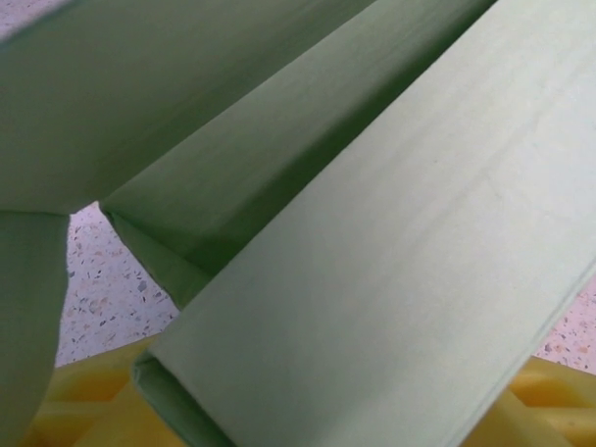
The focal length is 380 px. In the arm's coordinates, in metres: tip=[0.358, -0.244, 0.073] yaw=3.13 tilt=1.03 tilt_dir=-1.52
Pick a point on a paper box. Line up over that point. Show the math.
Paper box: at (411, 231)
Spot straight below the gripper: (318, 351)
Error right in the picture ≈ 0.019 m
Error up in the picture ≈ 0.008 m
Picture right, in the arm's axes = (cos(yaw), sin(yaw)) = (cos(3.13), sin(3.13)) = (-1.000, 0.012)
Picture up, in the arm's axes = (-sin(yaw), cos(yaw)) = (-0.012, -1.000)
Move = error right × picture right + error up × picture up = 0.019 × (-1.000, 0.012) + 0.008 × (-0.012, -1.000) = (-0.019, -0.008) m
New position = tip + move = (0.358, -0.244) + (-0.019, -0.008) = (0.339, -0.252) m
Length of the move = √((-0.019)² + (-0.008)²) = 0.021 m
Already lined up (within 0.02 m)? 0.021 ≥ 0.02, so no
